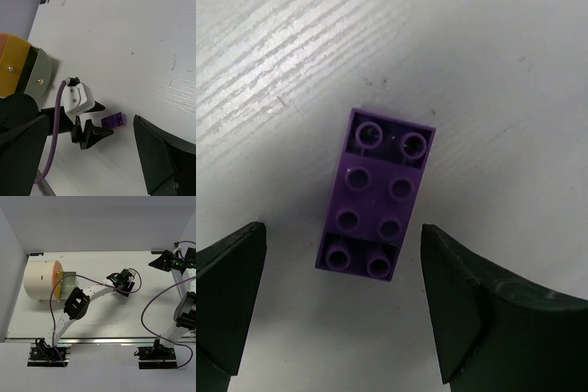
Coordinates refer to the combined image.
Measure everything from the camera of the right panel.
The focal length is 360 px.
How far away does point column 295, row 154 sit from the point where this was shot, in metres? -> Roughly 0.140 m.
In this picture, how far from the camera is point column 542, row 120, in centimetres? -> Roughly 15.3 cm.
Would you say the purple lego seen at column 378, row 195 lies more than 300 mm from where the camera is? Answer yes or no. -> No.
